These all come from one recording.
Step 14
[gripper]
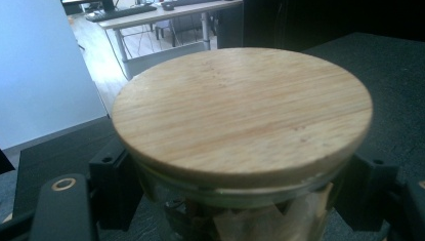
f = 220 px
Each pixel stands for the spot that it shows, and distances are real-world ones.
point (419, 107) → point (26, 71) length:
1.69m
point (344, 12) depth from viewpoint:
1.11m
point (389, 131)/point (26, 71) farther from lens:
Point (26, 71)
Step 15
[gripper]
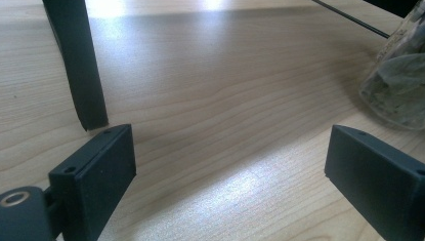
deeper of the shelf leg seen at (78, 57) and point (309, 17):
Point (309, 17)
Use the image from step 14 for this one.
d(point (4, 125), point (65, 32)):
0.68m
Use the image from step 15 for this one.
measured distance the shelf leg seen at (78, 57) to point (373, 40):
0.41m
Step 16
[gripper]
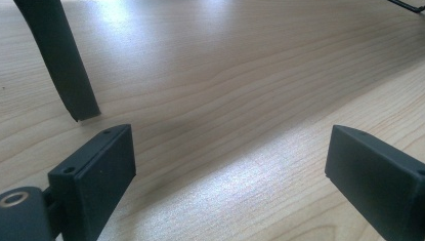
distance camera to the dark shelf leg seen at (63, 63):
0.10m
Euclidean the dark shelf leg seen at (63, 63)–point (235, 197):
0.10m
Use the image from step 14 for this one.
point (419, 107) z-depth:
0.19m
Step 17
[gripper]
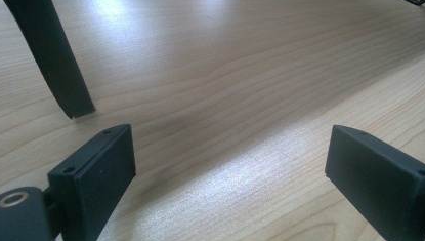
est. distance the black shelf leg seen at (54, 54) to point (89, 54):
0.08m
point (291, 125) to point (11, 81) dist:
0.18m
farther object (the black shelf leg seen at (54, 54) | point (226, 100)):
Point (226, 100)
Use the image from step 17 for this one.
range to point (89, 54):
0.17m
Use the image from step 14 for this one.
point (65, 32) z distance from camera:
1.31m
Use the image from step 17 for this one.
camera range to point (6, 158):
0.11m
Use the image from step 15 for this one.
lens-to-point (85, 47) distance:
0.10m
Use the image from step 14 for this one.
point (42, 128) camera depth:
1.45m
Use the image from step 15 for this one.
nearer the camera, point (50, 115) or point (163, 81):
Point (50, 115)
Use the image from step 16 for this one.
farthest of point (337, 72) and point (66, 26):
Point (337, 72)
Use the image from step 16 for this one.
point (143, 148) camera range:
0.13m
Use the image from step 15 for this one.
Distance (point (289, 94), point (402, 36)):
0.10m
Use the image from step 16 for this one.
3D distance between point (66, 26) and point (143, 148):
0.07m
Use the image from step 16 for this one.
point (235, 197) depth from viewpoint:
0.12m
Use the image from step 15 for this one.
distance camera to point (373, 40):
0.35m
